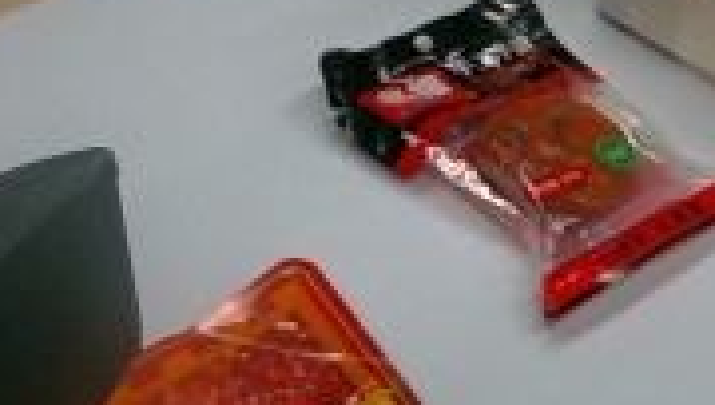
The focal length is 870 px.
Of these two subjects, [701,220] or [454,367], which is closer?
[454,367]

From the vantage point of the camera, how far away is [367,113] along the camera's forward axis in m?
0.346

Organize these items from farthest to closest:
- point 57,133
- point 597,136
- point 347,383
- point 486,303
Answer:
point 57,133
point 597,136
point 486,303
point 347,383

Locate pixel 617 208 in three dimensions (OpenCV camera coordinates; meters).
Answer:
(0.095, 0.002, 0.306)

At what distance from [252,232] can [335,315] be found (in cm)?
5.9

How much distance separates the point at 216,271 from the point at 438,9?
184 millimetres

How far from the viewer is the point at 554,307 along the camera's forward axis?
278 mm

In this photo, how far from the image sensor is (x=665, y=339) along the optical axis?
282 millimetres

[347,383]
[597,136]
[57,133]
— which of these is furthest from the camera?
[57,133]

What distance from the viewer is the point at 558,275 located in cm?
28.5

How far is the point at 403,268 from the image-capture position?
0.309m

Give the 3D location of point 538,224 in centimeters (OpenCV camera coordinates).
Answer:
(6.4, 0.8, 29.9)

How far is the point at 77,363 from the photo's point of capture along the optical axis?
84 mm

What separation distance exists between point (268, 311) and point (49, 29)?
8.09 inches

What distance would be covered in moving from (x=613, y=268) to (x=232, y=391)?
132 mm

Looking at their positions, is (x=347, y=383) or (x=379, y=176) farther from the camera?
(x=379, y=176)

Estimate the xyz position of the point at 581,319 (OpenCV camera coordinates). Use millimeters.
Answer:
(78, 41, 290)

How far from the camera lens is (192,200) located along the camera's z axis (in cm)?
33.6

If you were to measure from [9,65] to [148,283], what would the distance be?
0.146 metres

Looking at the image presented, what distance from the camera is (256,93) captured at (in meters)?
0.381

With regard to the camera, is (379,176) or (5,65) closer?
(379,176)

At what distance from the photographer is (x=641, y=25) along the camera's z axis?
391 mm

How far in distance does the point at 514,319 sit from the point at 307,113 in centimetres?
13.3
